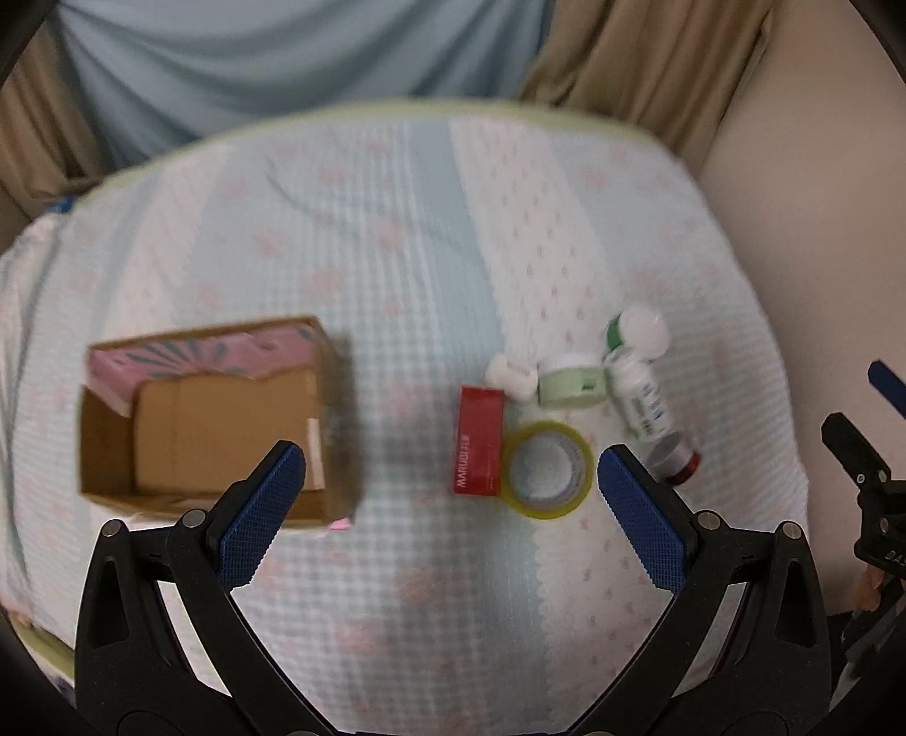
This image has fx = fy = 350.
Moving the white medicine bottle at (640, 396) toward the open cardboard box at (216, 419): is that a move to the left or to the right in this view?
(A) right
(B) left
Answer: B
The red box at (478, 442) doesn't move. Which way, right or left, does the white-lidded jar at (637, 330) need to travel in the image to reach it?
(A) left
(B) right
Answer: A
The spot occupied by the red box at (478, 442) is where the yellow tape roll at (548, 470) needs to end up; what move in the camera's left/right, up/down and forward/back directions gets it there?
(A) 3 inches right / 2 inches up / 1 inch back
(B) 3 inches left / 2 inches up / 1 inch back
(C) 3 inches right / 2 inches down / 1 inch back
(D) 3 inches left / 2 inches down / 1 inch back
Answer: B
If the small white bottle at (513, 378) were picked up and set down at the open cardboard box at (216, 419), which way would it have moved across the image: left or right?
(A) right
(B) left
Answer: B
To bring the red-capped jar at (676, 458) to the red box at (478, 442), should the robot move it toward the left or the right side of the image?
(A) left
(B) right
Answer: A
